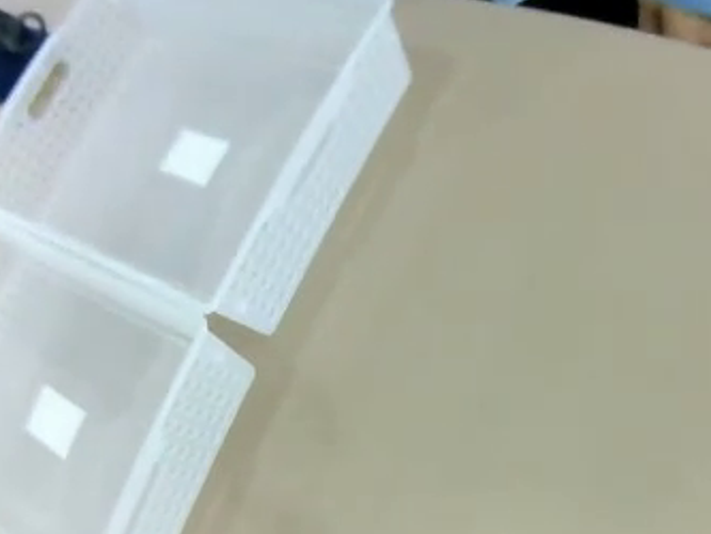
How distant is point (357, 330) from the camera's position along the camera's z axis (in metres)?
0.445

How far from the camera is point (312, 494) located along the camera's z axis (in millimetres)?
416

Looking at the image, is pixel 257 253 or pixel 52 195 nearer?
pixel 257 253

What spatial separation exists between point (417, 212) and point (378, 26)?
11.2cm

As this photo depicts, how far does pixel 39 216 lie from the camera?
1.958 feet

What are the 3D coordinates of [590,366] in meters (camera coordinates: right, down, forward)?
(0.120, 0.050, 0.382)

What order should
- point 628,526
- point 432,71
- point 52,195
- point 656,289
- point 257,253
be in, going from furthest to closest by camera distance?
point 52,195 > point 432,71 > point 257,253 > point 656,289 > point 628,526

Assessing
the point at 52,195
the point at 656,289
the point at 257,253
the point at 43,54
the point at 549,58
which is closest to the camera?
the point at 656,289

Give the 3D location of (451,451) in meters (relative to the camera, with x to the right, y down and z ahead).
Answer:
(0.049, 0.096, 0.394)

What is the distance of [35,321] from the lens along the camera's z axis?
556 millimetres

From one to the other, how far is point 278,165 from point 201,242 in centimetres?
7.2

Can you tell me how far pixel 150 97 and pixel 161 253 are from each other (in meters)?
0.146

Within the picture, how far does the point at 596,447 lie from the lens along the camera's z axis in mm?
365

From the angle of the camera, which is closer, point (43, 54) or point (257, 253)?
point (257, 253)

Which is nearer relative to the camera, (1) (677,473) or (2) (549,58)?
(1) (677,473)

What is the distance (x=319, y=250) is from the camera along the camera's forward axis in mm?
476

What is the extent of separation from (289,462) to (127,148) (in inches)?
11.51

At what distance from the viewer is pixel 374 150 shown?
0.490m

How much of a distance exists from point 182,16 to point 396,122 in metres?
0.208

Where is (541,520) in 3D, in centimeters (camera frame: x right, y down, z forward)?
(9.1, 12.5, 36.1)

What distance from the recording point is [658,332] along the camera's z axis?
37.4 cm

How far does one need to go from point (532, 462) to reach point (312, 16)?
30.9cm

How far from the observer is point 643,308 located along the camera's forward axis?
0.382 meters
